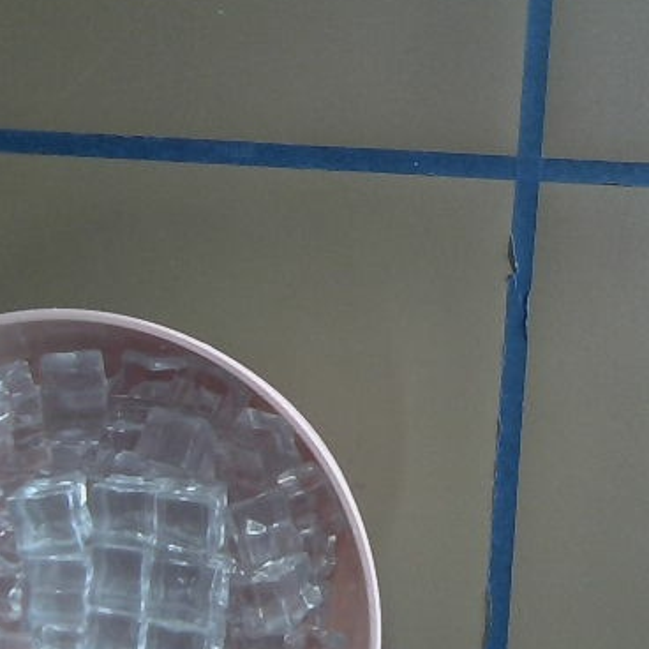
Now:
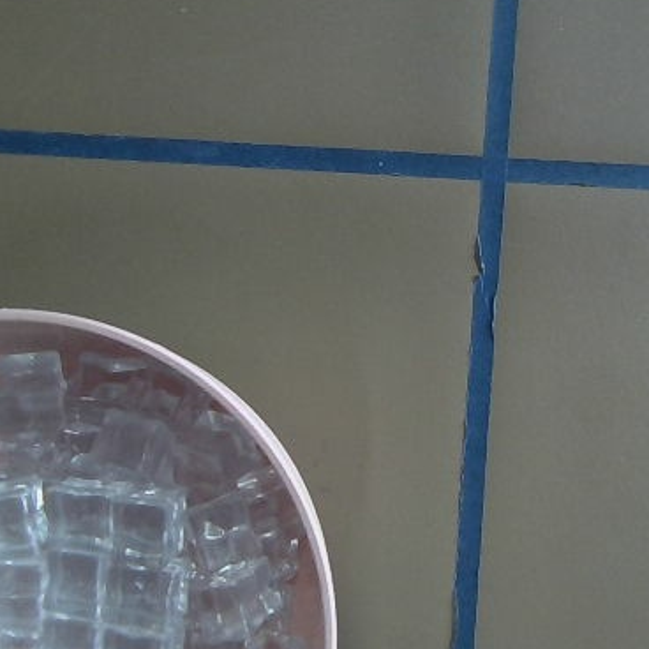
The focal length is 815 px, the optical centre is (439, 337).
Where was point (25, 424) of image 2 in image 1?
[69, 421]
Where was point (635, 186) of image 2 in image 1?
out of view
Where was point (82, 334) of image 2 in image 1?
[124, 332]
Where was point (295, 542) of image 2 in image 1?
[333, 538]
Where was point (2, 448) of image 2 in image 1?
[46, 446]
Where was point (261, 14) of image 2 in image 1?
[297, 16]
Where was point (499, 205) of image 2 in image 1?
[533, 204]
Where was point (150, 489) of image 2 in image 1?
[192, 485]
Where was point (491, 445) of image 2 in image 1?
[524, 442]
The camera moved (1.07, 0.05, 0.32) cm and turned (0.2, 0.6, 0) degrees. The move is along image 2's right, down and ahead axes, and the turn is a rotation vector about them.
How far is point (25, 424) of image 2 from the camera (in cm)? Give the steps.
In image 1: (69, 421)
Lens distortion: small
With the camera's turn undone = (69, 421) rotated by (-0.2, -0.6, 0) degrees = (59, 424)
Parallax in x = 59 - 25 = 34 px
Pixels from centre = 59 - 439 = -380 px
Depth = (focal length * move right - pixels from centre * move ahead) / parallax = (815 * 1.07 - (-380) * 0.32) / 34 = (872.05 - (-121.6)) / 34 = 993.65 / 34 = 29.2 cm
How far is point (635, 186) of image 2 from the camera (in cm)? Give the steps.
In image 1: out of view, so can't triangulate
Depth by eye ~ 34.1 cm
